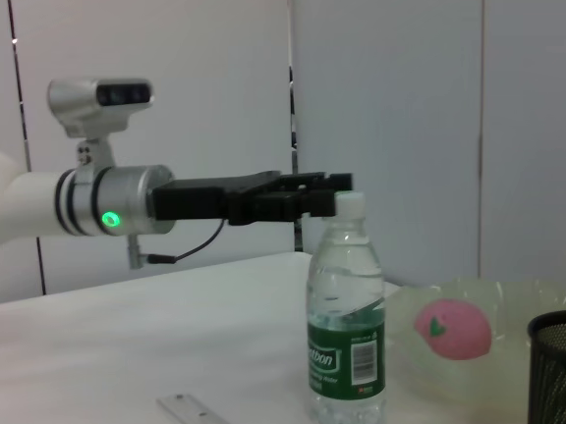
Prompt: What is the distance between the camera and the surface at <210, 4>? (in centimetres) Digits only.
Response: 90.0

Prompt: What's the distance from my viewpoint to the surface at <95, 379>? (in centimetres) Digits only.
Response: 56.0

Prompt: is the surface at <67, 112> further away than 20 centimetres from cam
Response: yes

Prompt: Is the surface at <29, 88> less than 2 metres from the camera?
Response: yes

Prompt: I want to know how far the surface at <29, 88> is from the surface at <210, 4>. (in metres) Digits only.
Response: 0.289

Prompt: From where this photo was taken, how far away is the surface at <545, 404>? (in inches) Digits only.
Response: 13.7

